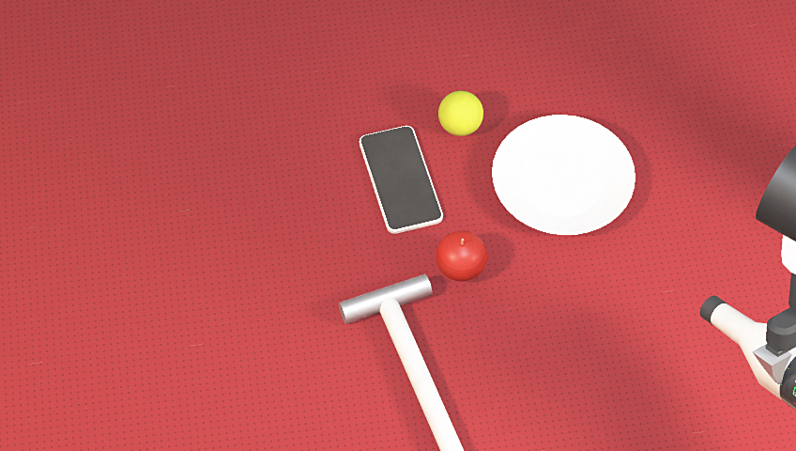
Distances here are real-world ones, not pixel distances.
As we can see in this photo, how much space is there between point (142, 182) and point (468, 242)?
1.392 feet

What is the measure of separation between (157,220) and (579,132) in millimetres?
539

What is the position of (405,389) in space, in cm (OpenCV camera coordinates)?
(0.9, 19.2, 241.3)

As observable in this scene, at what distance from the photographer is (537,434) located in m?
2.383

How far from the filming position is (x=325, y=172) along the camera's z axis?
8.438 feet

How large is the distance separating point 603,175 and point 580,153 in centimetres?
4.2

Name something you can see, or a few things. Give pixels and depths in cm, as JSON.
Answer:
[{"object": "phone", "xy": [401, 179], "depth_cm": 255.7}, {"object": "plate", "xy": [563, 175], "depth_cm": 256.6}]

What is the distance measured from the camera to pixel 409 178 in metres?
2.558

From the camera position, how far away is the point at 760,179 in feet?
8.427

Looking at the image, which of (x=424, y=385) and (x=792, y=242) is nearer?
(x=792, y=242)

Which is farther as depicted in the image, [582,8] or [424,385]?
[582,8]

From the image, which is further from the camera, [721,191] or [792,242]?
[721,191]

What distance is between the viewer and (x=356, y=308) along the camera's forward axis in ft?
8.010

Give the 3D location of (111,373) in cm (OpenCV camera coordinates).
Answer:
(-33.8, 17.4, 242.3)

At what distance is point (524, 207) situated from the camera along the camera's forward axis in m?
2.534

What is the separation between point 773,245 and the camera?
2.519 m

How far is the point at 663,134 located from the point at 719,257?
0.190 metres

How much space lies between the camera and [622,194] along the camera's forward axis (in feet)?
8.316
